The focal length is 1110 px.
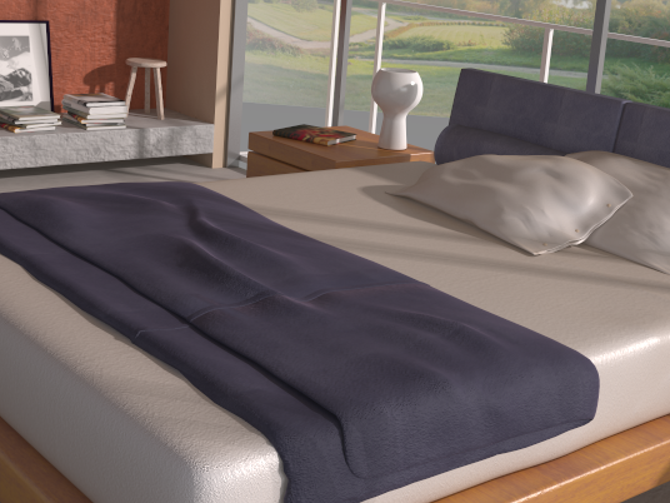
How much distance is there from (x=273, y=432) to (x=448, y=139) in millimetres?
2477

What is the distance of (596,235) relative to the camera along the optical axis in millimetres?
3465

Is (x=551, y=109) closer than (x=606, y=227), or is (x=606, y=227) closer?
(x=606, y=227)

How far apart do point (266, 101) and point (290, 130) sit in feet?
62.2

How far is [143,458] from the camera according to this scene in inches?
81.8

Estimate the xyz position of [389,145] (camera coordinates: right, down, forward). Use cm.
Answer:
(24, -46, 476)

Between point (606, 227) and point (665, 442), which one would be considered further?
point (606, 227)

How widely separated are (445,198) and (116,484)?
1.84 metres

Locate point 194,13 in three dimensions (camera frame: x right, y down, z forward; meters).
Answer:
(-0.85, -1.45, 6.68)

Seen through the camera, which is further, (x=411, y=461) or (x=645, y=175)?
(x=645, y=175)

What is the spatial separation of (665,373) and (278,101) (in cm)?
2120

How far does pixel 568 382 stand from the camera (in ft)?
8.18

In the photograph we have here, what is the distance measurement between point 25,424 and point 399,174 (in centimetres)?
215

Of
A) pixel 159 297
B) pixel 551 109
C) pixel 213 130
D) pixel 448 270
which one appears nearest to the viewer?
pixel 159 297

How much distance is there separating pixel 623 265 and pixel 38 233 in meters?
1.71

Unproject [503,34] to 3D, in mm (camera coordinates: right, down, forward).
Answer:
(3560, -4588, 23110)

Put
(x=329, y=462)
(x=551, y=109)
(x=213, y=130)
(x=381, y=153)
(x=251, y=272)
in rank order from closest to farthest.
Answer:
(x=329, y=462) < (x=251, y=272) < (x=551, y=109) < (x=381, y=153) < (x=213, y=130)

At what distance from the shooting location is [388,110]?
15.5 ft

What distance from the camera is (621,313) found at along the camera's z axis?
2880 millimetres

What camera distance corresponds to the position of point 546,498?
8.23 ft

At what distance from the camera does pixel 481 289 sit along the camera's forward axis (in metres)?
2.98

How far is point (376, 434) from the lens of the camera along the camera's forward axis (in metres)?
2.16

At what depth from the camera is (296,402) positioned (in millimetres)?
2198
